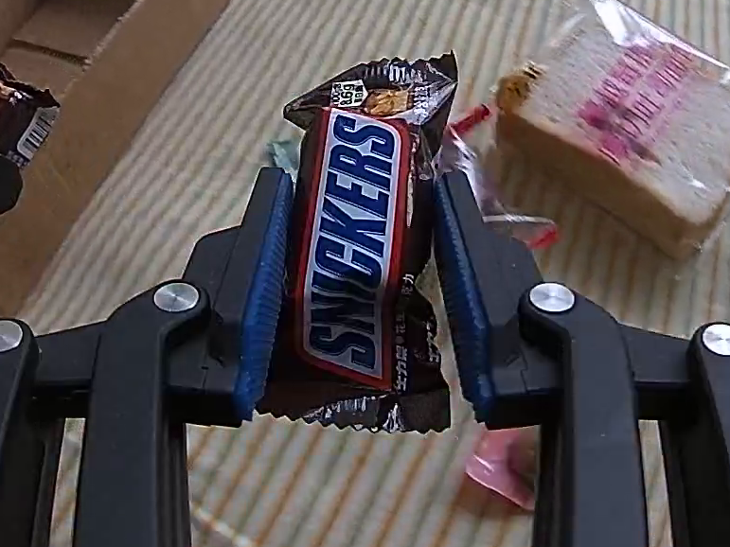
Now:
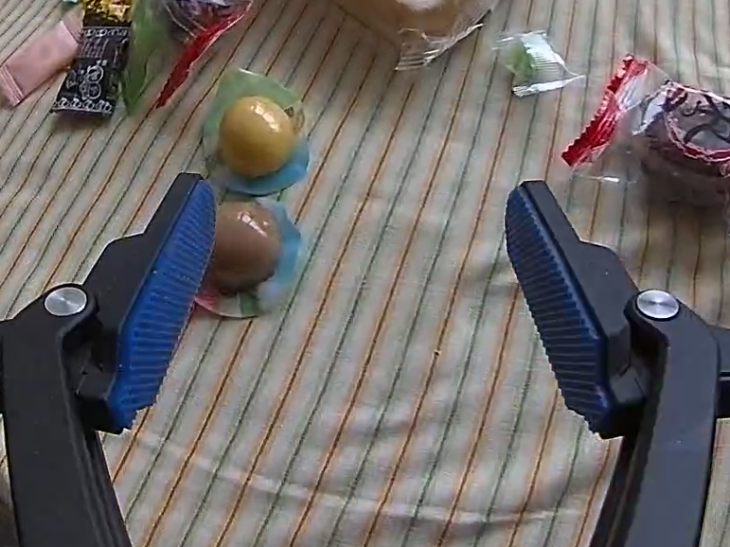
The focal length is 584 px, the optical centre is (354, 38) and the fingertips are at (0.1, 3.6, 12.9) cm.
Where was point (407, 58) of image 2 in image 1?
[685, 268]
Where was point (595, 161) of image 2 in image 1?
out of view
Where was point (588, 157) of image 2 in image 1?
out of view
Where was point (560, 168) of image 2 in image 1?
out of view
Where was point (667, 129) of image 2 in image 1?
out of view
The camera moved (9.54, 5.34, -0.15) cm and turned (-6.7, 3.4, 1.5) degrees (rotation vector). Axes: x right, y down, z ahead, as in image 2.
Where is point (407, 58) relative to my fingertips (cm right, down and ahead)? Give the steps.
Same point in image 1: (685, 268)
Lens distortion: too large to triangulate
Depth ≈ 19.5 cm
Right of the camera = (x − centre x) × depth / focal length = (407 − 354) × 19.5 / 584 = 1.8 cm
Down from the camera = (y − centre y) × depth / focal length = (58 − 38) × 19.5 / 584 = 0.7 cm
From the fingertips = (right, down, depth) − fingertips = (1.8, 0.7, 19.5) − (0.1, 3.6, 12.9) = (1.7, -2.9, 6.6) cm
Between the fingers? no
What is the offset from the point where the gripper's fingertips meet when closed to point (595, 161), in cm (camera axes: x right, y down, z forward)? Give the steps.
Same point in image 1: out of view, so can't triangulate
Depth ≈ 17.2 cm
Right of the camera ≈ 7.7 cm
Down from the camera ≈ 3.9 cm
From the fingertips = (right, down, depth) − fingertips = (7.7, 3.9, 17.2) − (0.1, 3.6, 12.9) = (7.6, 0.3, 4.3) cm
Between the fingers? no
